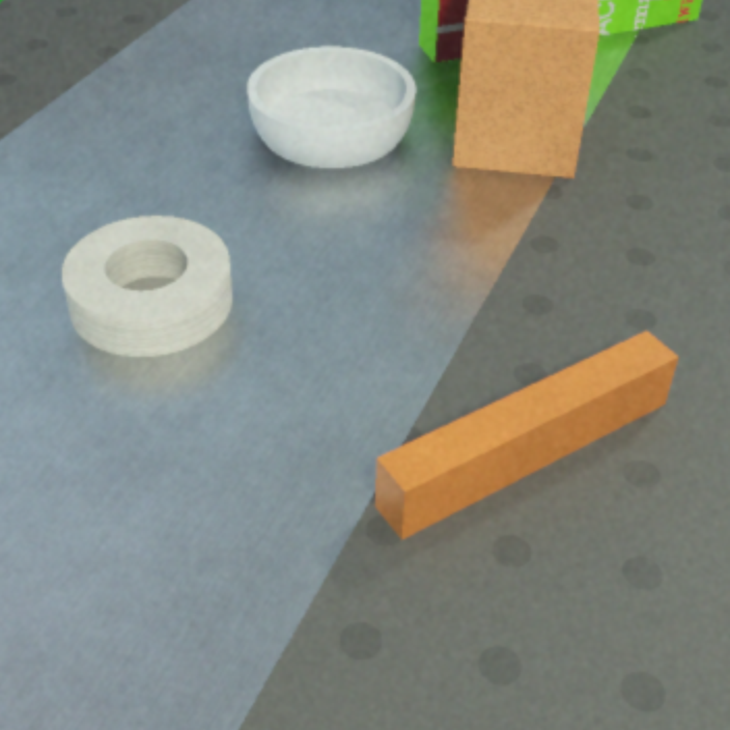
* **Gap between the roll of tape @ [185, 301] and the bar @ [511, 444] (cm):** 10.3 centimeters
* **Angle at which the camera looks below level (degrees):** 44°
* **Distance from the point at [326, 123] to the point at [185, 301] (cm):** 16.2 centimeters
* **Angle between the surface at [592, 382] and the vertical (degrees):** 90°
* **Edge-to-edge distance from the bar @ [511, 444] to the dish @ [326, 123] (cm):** 16.8 centimeters
